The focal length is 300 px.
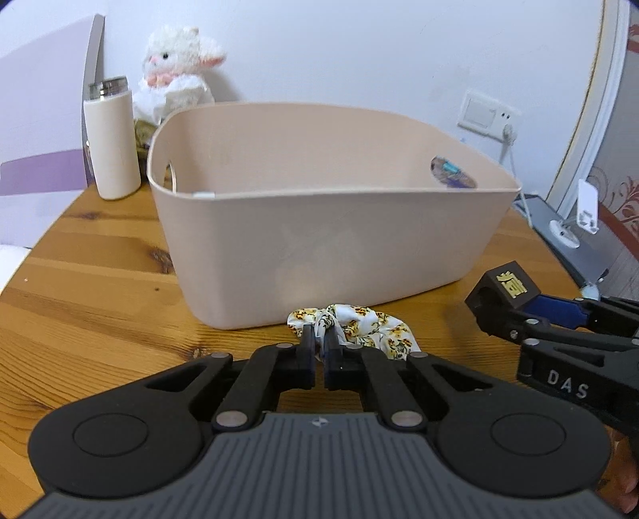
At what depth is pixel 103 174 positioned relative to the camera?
290 millimetres

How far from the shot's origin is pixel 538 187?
2.211 ft

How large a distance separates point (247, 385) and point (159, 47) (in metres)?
0.525

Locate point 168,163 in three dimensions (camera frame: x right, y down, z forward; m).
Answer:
(-0.125, -0.080, 0.213)

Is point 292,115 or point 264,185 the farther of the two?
point 264,185

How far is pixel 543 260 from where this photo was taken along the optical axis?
1.183 ft

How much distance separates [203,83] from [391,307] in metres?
0.452

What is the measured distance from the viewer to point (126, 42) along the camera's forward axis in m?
0.385

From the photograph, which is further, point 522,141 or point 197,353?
point 522,141

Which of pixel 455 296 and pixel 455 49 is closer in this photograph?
pixel 455 296

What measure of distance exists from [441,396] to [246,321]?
155 mm

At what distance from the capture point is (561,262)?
47.7 centimetres

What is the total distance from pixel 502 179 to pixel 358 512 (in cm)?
29.5

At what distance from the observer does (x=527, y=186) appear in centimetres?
67.3

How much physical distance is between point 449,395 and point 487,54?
0.693 meters

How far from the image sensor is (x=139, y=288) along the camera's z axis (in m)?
0.224

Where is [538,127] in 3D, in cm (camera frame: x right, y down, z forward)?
(55.9, -34.2, 55.4)

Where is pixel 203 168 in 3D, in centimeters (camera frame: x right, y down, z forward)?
(-12.6, -9.9, 29.3)

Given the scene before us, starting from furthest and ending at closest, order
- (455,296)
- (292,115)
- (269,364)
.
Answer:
(292,115) > (455,296) > (269,364)

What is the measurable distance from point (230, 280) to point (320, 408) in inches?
3.91

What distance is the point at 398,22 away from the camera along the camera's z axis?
0.422 metres

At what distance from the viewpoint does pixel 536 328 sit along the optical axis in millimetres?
121

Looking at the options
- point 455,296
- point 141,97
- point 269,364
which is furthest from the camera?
point 141,97
